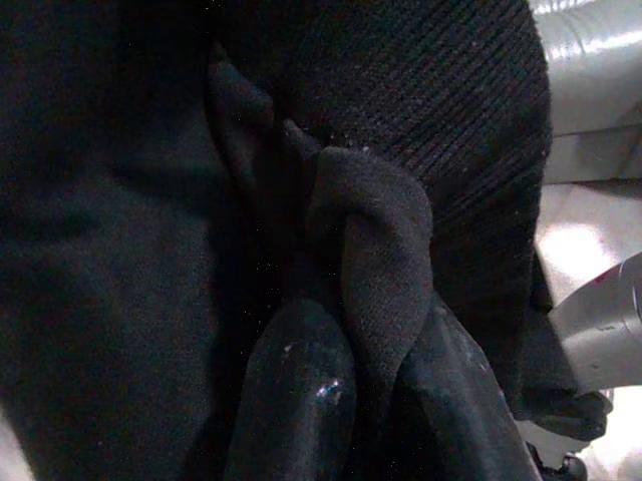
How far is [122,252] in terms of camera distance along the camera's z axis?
0.099 m

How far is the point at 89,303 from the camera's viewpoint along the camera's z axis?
94mm

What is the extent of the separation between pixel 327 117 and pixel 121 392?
0.243 ft

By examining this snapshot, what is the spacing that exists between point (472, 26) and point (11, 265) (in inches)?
4.45

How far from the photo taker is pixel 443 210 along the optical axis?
0.085 m

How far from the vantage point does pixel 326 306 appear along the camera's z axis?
6.7cm

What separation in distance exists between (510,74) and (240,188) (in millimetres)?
65

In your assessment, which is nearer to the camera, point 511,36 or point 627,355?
point 511,36

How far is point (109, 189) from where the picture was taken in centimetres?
10.3

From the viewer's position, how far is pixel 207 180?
0.359 ft

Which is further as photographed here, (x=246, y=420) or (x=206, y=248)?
(x=206, y=248)

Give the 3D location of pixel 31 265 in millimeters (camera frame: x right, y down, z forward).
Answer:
(-71, 6, 96)

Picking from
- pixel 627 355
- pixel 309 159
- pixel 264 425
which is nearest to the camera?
pixel 264 425

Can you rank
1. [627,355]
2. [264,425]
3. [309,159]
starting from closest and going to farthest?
[264,425] < [309,159] < [627,355]

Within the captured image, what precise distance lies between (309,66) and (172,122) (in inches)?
1.90

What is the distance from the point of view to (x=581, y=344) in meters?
0.291

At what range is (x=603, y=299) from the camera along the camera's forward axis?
27.9cm

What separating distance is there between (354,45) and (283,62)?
0.019 metres

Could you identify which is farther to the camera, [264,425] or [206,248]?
[206,248]

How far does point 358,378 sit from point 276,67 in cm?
6.7

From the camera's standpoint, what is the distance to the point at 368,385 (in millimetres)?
61

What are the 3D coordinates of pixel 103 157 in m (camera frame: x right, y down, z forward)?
(-0.057, -0.021, 0.103)

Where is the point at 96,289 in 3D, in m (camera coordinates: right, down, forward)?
(-0.054, 0.012, 0.095)
